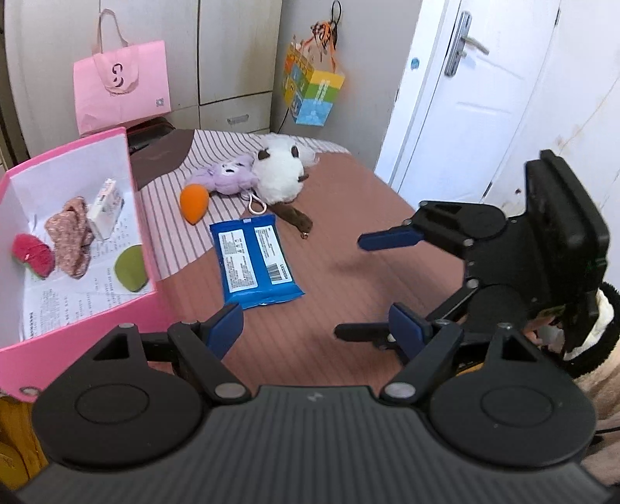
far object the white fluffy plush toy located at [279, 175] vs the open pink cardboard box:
the white fluffy plush toy
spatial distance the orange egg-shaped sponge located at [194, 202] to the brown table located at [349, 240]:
8 in
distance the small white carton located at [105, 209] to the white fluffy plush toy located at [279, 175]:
9 in
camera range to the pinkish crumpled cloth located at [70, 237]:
9 in
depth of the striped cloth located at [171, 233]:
13 in
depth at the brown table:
15 in
